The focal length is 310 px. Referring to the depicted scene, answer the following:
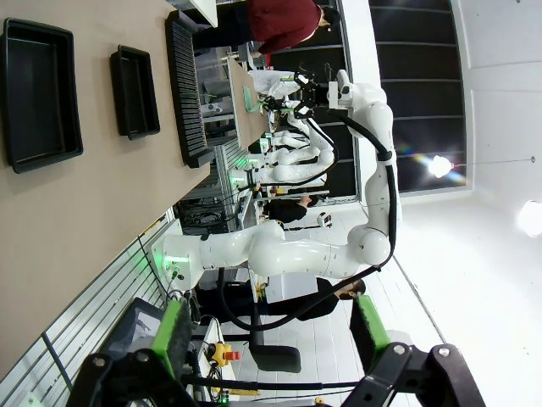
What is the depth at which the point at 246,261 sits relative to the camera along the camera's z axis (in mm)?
1021

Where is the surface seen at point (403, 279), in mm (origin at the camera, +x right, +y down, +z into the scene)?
(1549, 833, 3280)

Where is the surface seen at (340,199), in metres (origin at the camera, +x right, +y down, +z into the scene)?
(1.232, -0.148, 5.356)

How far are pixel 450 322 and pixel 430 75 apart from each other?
4.081 meters

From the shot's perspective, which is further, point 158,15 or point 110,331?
point 158,15

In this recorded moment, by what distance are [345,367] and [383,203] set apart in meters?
1.947

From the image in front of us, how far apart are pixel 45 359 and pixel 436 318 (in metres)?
3.126

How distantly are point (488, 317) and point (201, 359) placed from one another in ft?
9.147

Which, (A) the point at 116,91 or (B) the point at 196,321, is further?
(B) the point at 196,321

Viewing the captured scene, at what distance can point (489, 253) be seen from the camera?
10.383ft

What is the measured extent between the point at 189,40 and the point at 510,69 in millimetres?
4522

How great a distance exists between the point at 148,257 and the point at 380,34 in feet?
16.833

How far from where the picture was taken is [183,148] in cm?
85.3

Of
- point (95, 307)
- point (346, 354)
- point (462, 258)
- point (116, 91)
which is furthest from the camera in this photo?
point (462, 258)

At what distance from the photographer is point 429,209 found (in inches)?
177.81

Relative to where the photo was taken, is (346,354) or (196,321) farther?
(346,354)

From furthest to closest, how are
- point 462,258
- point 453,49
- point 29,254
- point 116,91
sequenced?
point 453,49 > point 462,258 > point 116,91 > point 29,254

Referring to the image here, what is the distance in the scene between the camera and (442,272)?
10.394 feet

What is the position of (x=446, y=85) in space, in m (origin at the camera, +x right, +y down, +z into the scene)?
(3.104, -2.164, 4.475)

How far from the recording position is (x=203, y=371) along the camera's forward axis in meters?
1.061

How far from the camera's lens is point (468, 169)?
4.734m

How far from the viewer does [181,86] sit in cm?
82.2

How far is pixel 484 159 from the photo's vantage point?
166.61 inches
